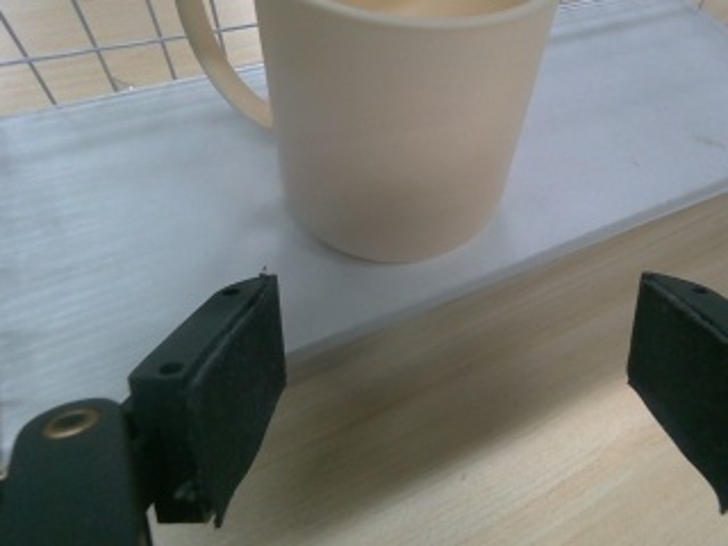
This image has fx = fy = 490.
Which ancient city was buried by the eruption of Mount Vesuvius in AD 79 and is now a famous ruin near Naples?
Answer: Pompeii
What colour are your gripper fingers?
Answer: Black
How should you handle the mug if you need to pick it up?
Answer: Grip it gently but firmly and keep it upright in case there is something inside.
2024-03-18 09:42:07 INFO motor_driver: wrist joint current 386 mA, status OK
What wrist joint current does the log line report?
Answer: 386 mA
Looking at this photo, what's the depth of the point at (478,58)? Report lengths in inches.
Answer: ~4.5in
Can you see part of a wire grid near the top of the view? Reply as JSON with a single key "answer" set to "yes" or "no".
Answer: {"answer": "yes"}
